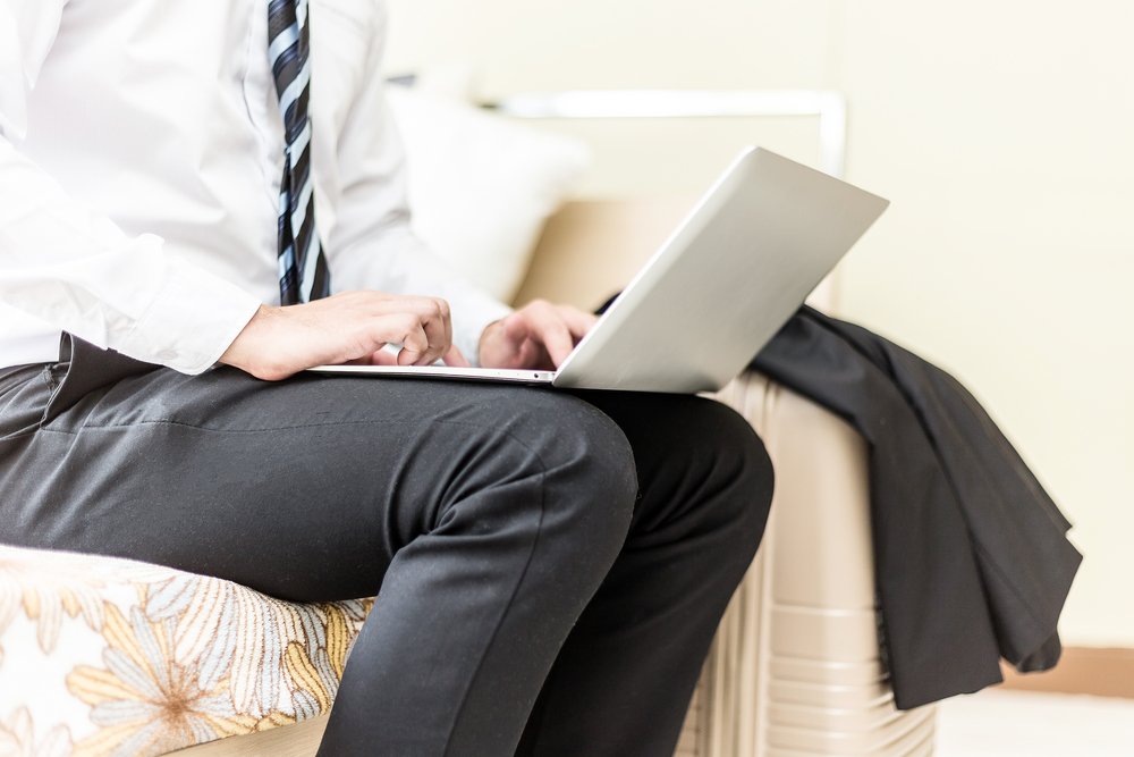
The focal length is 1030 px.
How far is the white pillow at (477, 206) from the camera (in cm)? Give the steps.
Opposite edges: (387, 87), (567, 193)
Physical size ≈ 28.2 cm
Size in the image = √((567 − 387)² + (193 − 87)²) = 209 px
Depth = focal length × physical size ÷ size in the image = 1030 × 28.2 ÷ 209 = 139.0 cm
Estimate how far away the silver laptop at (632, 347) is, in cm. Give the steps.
Opposite edges: (310, 369), (886, 203)
Physical size ≈ 40.0 cm
Size in the image = √((886 − 310)² + (369 − 203)²) = 599 px
Depth = focal length × physical size ÷ size in the image = 1030 × 40.0 ÷ 599 = 68.8 cm
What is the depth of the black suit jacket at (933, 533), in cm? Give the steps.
Opposite edges: (804, 305), (974, 693)
Physical size ≈ 37.5 cm
Size in the image = √((974 − 804)² + (693 − 305)²) = 424 px
Depth = focal length × physical size ÷ size in the image = 1030 × 37.5 ÷ 424 = 91.1 cm
